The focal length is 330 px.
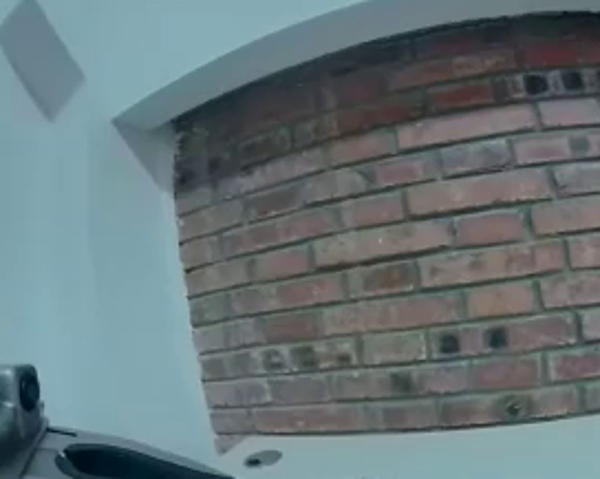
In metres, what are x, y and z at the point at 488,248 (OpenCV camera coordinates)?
(0.289, 0.003, 0.470)

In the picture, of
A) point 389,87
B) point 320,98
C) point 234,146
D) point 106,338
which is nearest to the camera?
point 106,338

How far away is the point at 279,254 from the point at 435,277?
282mm

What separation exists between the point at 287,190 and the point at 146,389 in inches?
17.60

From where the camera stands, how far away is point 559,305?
0.408 metres

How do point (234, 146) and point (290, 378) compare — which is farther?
point (234, 146)

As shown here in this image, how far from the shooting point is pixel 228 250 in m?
0.670

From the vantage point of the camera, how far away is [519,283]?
441mm

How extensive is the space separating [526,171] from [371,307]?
0.338 metres

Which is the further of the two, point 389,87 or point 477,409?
point 389,87

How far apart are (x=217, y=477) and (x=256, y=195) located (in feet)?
1.838

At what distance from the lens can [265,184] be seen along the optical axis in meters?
0.654

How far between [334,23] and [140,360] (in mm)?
649

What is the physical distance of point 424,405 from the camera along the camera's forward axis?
1.543 feet

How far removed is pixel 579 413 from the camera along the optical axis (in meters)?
0.358

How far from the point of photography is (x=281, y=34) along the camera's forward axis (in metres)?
0.517

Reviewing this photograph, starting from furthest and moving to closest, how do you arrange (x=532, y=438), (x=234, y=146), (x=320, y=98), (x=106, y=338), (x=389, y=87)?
(x=234, y=146), (x=320, y=98), (x=389, y=87), (x=106, y=338), (x=532, y=438)

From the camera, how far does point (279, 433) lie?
1.880 feet

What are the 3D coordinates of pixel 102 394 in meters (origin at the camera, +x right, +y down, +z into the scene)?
(-0.342, 0.237, 0.495)

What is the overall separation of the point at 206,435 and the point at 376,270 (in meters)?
0.497

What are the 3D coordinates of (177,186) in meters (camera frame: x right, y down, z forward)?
(-0.267, -0.121, 0.750)

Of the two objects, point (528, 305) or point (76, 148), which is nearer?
point (528, 305)

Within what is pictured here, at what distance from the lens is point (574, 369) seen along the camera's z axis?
14.87 inches
